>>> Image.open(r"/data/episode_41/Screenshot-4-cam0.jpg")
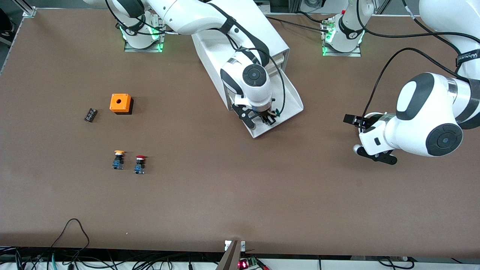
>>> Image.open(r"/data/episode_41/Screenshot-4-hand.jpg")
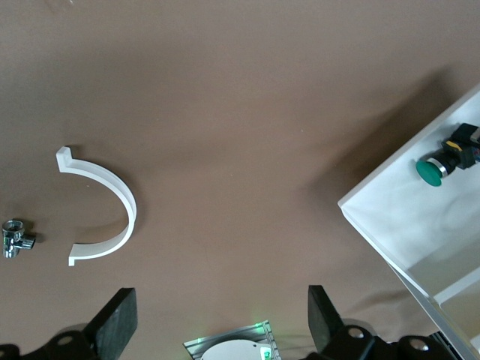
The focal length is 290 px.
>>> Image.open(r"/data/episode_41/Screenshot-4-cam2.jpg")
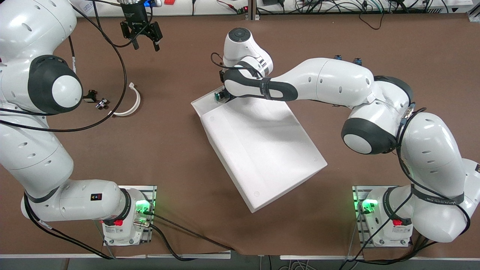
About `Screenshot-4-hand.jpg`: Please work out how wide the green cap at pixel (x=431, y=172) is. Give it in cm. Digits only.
2.2
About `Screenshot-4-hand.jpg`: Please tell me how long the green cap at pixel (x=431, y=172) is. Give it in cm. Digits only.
3.9
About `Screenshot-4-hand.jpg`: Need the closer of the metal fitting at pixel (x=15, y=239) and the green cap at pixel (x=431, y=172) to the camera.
green cap
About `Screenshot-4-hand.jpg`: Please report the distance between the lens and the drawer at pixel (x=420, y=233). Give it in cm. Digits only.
44.6
